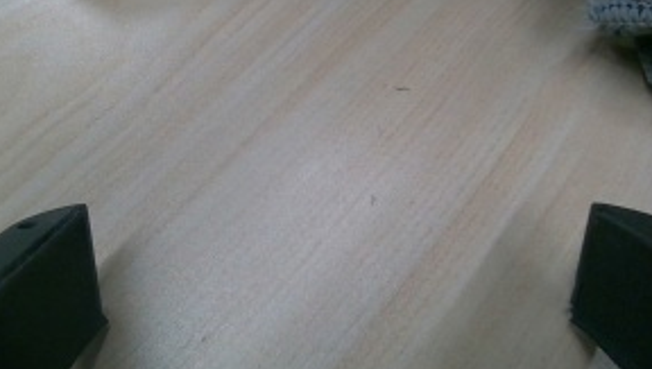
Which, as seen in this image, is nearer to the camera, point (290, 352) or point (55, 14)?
point (290, 352)

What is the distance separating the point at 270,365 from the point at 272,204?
0.034 metres

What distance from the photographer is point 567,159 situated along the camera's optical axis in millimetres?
121

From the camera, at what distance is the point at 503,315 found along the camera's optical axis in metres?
0.102

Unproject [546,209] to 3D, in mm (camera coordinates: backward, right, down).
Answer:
(-114, 49, 6)

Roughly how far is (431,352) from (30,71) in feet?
0.382

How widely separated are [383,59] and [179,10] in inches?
2.26

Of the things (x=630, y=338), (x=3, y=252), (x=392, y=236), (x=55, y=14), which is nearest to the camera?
(x=3, y=252)

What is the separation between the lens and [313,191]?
0.366 feet

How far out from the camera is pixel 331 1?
0.139m

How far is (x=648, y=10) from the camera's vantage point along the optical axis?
0.115 metres

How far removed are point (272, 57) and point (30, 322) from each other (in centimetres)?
8.8

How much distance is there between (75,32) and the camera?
0.416ft

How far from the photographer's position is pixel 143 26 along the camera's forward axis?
0.129 meters

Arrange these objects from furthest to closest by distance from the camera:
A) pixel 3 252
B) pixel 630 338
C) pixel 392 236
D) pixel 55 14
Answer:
pixel 55 14, pixel 392 236, pixel 630 338, pixel 3 252

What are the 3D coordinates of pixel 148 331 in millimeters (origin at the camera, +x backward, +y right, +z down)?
(-94, -35, 29)

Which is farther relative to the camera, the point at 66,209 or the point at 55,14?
the point at 55,14

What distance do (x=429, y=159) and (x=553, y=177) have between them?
0.095 feet

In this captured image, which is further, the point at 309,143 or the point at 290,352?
the point at 309,143

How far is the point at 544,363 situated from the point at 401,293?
3.0 centimetres

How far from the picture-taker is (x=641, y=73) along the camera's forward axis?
5.33 inches

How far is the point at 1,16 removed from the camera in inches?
5.00

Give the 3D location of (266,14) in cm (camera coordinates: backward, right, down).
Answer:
(-13.5, -1.7, -4.7)
